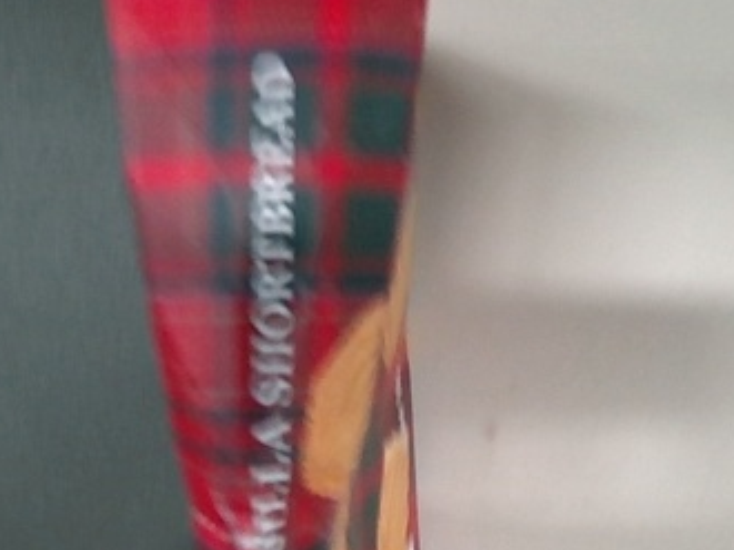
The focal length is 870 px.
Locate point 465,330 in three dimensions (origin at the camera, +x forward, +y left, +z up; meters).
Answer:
(0.223, -0.025, -0.015)

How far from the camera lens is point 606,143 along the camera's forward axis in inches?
8.76

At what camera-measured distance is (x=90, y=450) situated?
21.8 centimetres

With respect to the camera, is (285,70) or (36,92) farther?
(36,92)

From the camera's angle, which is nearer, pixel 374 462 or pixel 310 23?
pixel 310 23

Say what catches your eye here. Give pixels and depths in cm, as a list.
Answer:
- red cookie box [272, 295]: 9.5 cm

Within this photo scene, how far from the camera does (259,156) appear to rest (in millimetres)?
93

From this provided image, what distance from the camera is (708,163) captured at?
0.225 m

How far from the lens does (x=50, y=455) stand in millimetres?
217

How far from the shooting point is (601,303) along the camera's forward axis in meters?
0.225

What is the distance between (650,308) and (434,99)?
0.078 metres

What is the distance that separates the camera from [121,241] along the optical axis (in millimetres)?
216

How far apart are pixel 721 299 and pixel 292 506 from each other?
16.4 cm

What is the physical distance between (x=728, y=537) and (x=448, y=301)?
102 millimetres

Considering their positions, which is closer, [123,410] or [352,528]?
[352,528]

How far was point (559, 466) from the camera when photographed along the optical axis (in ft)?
0.744

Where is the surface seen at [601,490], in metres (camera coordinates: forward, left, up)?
(0.228, -0.063, -0.058)

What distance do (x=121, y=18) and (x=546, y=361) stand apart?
0.159 m
